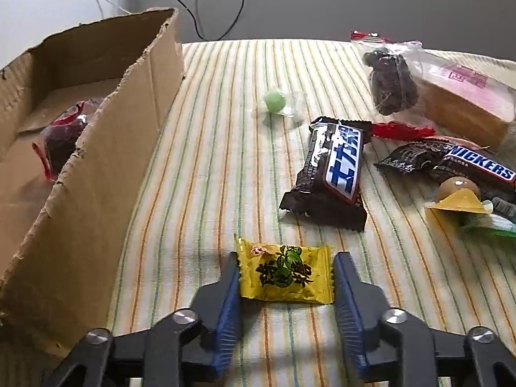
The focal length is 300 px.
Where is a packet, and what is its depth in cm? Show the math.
Location: (272, 272)
Endpoints: (283, 300), (286, 245)
Apparent span = √((286 - 283)² + (300 - 245)²) = 55 px
Physical span ≈ 2.2 cm
Distance = focal length × physical span / apparent span = 300 × 2.2 / 55 = 12.0 cm
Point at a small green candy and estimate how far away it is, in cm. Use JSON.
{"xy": [275, 102], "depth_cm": 19.9}
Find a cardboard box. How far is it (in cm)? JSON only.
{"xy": [58, 248], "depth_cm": 6.8}
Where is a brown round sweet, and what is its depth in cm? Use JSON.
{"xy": [452, 184], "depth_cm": 14.4}
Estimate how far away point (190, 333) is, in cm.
7.3
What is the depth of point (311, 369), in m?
0.09
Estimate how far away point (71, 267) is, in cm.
7.5
